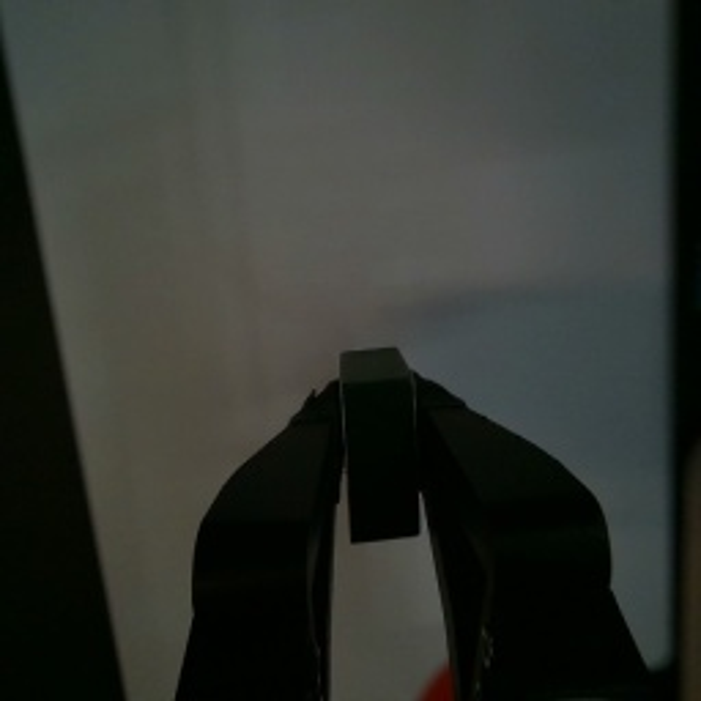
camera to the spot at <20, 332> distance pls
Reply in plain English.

I'd estimate 0.213 m.

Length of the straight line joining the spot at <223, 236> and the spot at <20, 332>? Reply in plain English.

Approximately 0.109 m.

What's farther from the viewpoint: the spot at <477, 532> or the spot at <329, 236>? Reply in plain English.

The spot at <329, 236>, it's more distant.

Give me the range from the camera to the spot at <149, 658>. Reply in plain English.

Approximately 0.239 m.

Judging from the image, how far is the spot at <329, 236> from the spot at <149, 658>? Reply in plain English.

Straight line: 0.203 m.

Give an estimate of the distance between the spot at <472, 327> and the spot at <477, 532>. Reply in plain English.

Best guess: 0.152 m.

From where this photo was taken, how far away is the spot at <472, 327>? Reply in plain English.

0.224 m, roughly.

